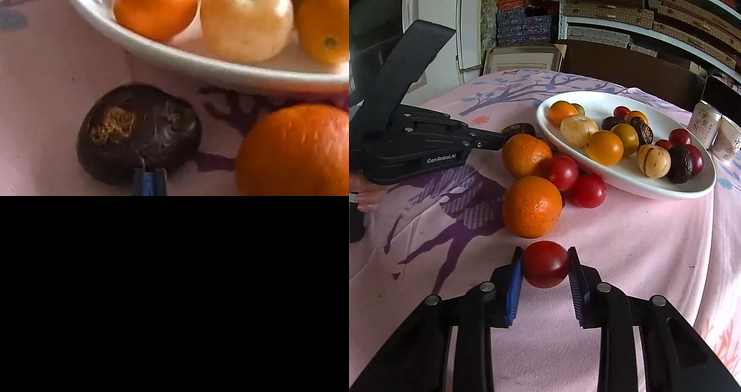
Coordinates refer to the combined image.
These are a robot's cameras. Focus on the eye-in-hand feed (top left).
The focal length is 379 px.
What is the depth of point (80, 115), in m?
0.168
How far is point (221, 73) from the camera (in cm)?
13.4
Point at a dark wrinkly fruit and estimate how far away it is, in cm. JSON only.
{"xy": [139, 131], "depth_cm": 13.6}
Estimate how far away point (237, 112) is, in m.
0.163
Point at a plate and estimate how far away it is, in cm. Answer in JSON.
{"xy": [219, 70], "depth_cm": 13.3}
